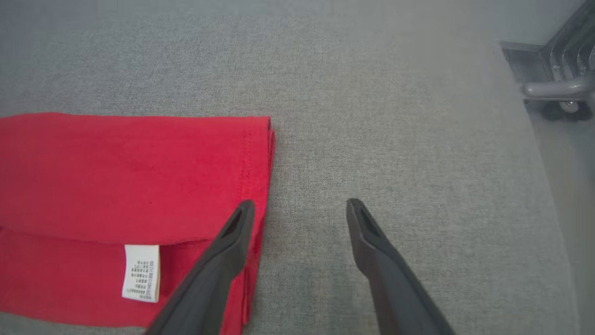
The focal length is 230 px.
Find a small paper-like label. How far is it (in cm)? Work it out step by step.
Location: (141, 277)
Edge pixels: (140, 300), (143, 245)
Size in the image = √((143 - 140)² + (300 - 245)²) = 55 px
Actual size ≈ 2.9 cm
Depth = focal length × actual size / size in the image = 230 × 2.9 / 55 = 12.1 cm
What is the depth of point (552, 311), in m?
0.131
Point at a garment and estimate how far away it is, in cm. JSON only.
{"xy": [116, 180], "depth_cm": 14.9}
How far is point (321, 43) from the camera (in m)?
0.197
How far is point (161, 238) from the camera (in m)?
0.133
